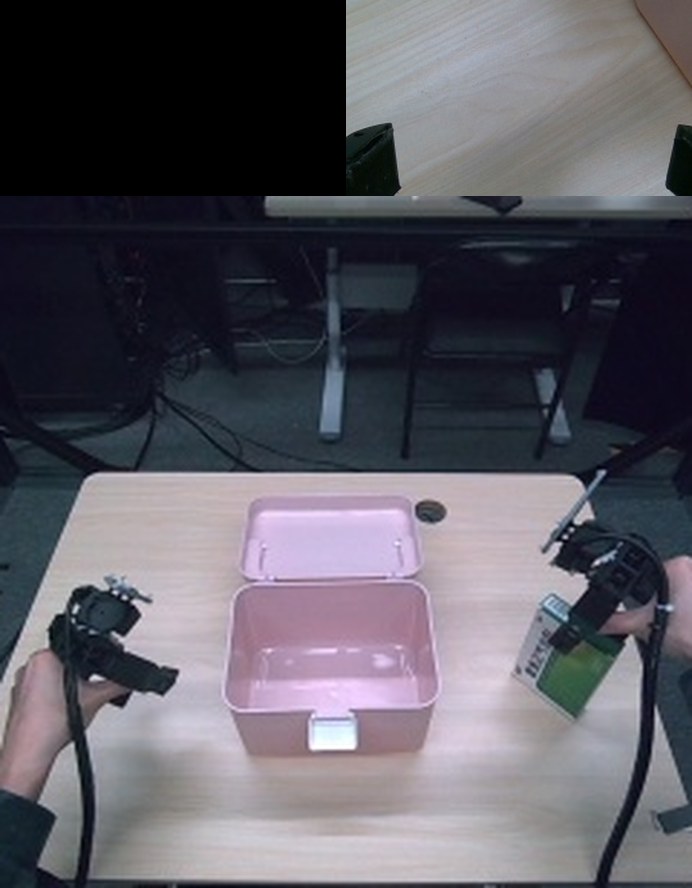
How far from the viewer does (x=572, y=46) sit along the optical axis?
19.2 cm

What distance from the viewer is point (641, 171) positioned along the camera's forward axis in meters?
0.175

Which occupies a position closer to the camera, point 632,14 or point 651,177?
point 651,177

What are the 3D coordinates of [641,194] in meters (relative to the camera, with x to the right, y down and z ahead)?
(0.076, 0.060, 0.172)

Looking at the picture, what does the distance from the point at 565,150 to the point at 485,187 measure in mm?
57

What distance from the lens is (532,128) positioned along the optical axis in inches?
7.16

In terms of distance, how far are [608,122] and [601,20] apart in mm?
70

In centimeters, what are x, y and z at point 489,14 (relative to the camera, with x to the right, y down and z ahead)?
(-2.1, -5.8, 19.8)

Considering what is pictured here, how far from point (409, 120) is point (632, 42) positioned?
0.520 ft

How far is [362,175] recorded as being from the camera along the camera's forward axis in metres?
0.068

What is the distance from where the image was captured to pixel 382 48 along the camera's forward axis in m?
0.196

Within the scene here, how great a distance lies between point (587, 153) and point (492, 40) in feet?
0.323

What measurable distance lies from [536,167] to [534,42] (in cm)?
8.3

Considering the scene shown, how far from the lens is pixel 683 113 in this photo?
0.595ft

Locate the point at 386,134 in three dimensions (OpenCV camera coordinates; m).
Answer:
(-0.040, 0.011, 0.082)

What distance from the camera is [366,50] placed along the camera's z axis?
7.71 inches

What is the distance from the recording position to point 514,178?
17.6 centimetres

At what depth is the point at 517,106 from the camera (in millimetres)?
185

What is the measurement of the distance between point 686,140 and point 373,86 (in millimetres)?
187
